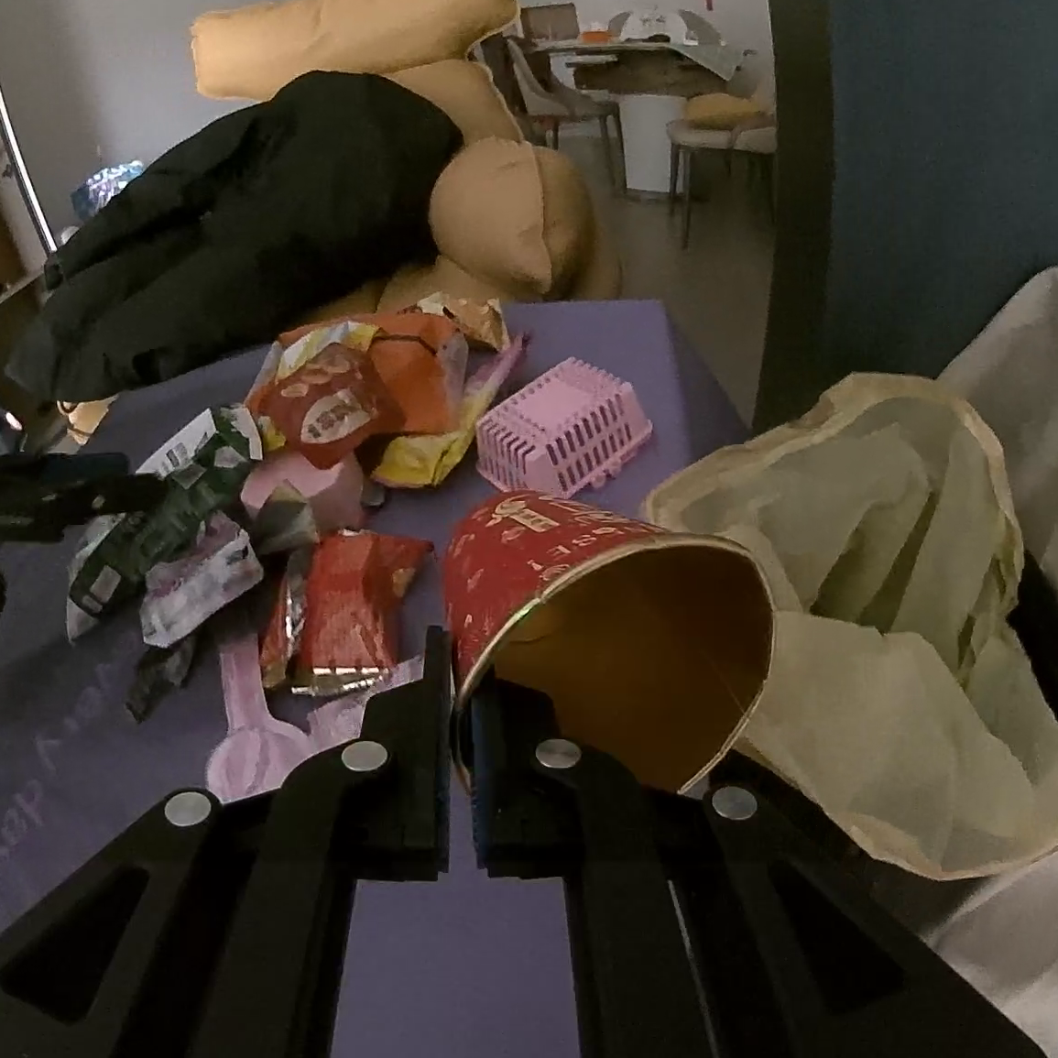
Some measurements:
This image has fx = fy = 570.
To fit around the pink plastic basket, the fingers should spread 8.6cm.
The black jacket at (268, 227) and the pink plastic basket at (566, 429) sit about 48.5cm from each other.
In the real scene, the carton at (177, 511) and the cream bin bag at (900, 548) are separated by 37.4cm, point to point.
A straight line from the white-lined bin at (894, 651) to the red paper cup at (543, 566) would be 14.6cm long.
